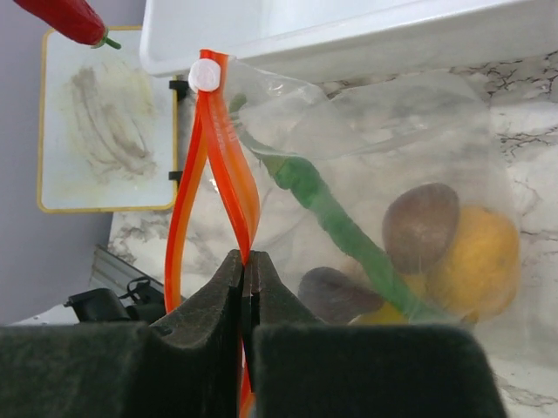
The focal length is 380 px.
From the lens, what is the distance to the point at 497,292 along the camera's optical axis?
0.293m

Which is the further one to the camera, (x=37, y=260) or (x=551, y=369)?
(x=37, y=260)

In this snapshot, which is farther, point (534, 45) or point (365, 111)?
point (365, 111)

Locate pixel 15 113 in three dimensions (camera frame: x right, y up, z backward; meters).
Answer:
(-0.454, 0.164, -0.629)

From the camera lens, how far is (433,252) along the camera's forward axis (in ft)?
1.029

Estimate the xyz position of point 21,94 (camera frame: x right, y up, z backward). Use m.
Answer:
(-0.443, 0.197, -0.629)

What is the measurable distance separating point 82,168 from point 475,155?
523 millimetres

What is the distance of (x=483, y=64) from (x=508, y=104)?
0.044 metres

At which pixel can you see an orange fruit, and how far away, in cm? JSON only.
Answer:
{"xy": [482, 262], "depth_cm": 29.2}

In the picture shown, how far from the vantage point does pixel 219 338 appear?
6.6 cm

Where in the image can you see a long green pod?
(330,219)

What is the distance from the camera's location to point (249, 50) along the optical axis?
12.22 inches

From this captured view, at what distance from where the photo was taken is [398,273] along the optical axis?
323 millimetres

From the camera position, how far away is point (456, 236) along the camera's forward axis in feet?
1.016

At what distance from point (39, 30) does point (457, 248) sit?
730 mm

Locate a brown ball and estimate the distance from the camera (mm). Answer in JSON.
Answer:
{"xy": [418, 226], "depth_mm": 328}

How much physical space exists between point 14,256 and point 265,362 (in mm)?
802

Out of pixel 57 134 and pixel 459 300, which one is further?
pixel 57 134

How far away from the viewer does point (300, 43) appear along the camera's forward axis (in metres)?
0.278

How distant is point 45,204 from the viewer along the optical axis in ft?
1.801
